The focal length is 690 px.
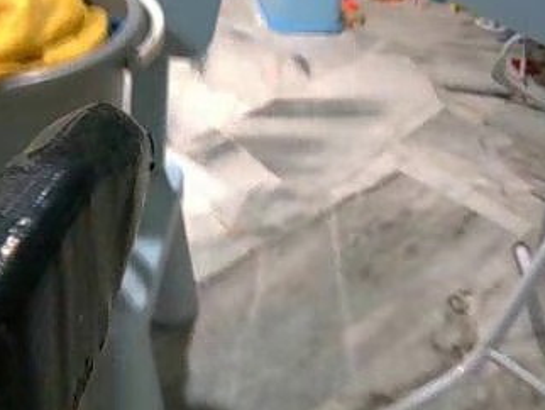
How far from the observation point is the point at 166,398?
38.76 inches

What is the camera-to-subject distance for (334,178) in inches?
56.01

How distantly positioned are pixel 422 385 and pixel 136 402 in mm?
433

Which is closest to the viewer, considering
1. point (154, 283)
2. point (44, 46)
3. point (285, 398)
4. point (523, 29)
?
point (523, 29)

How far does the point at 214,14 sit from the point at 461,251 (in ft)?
2.344

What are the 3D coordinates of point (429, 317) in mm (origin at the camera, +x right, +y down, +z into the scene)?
(262, 189, 1148)

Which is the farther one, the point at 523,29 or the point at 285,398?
the point at 285,398

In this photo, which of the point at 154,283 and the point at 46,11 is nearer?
the point at 46,11

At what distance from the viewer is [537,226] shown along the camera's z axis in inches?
54.27

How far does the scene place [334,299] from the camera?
45.77 inches

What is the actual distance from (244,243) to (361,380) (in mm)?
340

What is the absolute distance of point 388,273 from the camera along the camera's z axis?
1222mm

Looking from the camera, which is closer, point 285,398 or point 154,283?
point 154,283

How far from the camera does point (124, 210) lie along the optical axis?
0.301 ft

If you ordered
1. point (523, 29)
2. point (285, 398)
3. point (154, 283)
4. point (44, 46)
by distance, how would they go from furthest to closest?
point (285, 398) > point (154, 283) > point (44, 46) > point (523, 29)

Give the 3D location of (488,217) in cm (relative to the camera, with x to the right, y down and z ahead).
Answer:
(44.0, 2.6, 138.3)

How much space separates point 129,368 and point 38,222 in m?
0.788

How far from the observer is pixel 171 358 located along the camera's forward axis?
103.6 centimetres

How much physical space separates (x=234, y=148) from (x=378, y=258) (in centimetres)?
41.0

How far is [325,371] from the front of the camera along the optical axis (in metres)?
1.043

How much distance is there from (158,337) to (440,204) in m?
0.647

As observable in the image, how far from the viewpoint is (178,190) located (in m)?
0.929

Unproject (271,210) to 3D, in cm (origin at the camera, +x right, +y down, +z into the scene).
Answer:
(-0.1, 1.1, 132.3)
